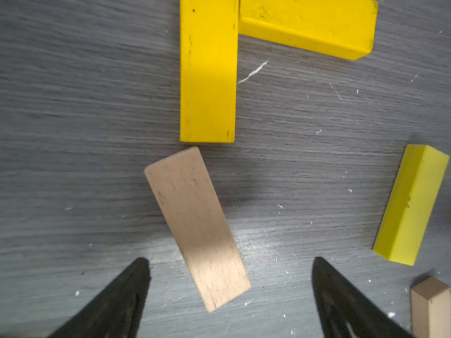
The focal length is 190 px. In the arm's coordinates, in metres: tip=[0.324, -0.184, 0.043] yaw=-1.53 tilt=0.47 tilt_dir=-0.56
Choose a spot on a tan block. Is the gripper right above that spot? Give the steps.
Tan block: at (195, 225)
Going straight down, the gripper lands at: (222, 262)
Offset right in the picture ≈ -0.013 m
Offset up in the picture ≈ 0.021 m
Picture right, in the arm's axes = (cos(yaw), sin(yaw)) = (cos(-1.53), sin(-1.53)) = (0.041, -0.999)
Picture up, in the arm's axes = (-sin(yaw), cos(yaw)) = (0.999, 0.041)
Move = offset right × picture right + offset up × picture up = -0.013 × (0.041, -0.999) + 0.021 × (0.999, 0.041) = (0.020, 0.014) m
Target = tip + move = (0.324, -0.184) + (0.020, 0.014) = (0.344, -0.170) m
Length of the move = √(0.020² + 0.014²) = 0.024 m
Lined up (within 0.02 m)? 0.024 ≥ 0.02, so no
